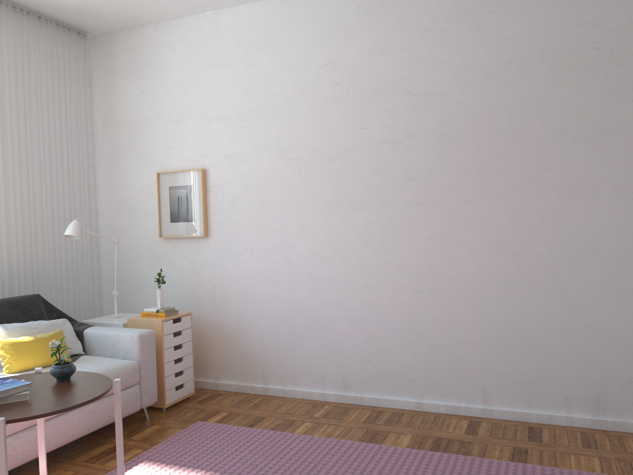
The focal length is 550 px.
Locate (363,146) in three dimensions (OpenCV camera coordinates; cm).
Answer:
(32, -68, 374)

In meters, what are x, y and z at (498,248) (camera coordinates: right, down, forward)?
(1.14, 0.01, 3.43)

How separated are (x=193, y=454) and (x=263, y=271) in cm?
146

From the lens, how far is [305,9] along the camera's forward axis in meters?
3.86

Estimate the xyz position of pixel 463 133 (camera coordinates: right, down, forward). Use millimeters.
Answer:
(937, -719, 3485)

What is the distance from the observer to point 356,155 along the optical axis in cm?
377

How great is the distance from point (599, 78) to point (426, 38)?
3.51 feet

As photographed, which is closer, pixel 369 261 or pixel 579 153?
pixel 579 153

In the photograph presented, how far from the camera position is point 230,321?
13.8ft

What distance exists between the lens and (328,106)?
3830mm

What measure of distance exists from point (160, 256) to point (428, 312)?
7.21ft

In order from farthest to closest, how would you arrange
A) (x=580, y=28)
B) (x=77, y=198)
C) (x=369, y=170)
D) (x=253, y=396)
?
(x=77, y=198) → (x=253, y=396) → (x=369, y=170) → (x=580, y=28)

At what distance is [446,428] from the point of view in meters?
3.33

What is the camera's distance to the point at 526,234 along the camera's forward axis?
11.0ft

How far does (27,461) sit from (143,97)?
285 centimetres

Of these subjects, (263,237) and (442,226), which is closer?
(442,226)

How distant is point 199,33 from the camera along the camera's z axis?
4.21 meters

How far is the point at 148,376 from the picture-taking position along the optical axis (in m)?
3.56

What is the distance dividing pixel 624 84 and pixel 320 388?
2733mm

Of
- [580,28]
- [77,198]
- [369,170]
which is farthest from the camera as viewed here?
[77,198]

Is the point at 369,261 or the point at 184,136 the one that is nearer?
the point at 369,261

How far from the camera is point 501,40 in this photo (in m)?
3.37

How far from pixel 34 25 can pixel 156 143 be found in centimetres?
119
